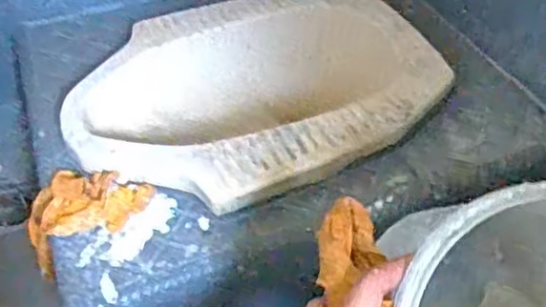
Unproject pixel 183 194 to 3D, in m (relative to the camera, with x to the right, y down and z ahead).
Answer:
(-0.105, 0.048, 0.756)

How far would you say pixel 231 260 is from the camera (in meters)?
0.71

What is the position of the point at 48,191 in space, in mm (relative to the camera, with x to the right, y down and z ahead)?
(-274, 46, 777)

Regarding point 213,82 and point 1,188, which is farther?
point 1,188

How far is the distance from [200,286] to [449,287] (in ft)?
0.85

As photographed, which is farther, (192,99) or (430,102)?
(192,99)

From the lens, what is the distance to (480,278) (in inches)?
23.74

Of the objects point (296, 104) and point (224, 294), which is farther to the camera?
point (296, 104)

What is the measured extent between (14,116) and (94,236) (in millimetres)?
455

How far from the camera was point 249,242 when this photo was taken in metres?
0.72

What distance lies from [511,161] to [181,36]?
47.8 cm

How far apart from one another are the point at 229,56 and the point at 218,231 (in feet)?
1.00

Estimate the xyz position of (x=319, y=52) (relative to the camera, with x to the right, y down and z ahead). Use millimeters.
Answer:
(70, -153, 987)

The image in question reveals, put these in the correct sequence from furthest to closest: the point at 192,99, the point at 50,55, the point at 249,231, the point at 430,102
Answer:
the point at 50,55 > the point at 192,99 > the point at 430,102 > the point at 249,231

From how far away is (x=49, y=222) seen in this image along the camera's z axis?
747 millimetres

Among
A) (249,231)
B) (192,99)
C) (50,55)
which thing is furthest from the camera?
(50,55)

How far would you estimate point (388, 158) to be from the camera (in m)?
0.77

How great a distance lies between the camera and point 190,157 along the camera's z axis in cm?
74.0

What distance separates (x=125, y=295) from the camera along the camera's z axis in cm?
67.7

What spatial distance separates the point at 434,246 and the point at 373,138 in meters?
0.35

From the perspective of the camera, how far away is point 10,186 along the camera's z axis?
3.553 feet

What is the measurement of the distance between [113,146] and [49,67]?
336mm

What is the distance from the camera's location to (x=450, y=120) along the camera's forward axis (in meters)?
0.83
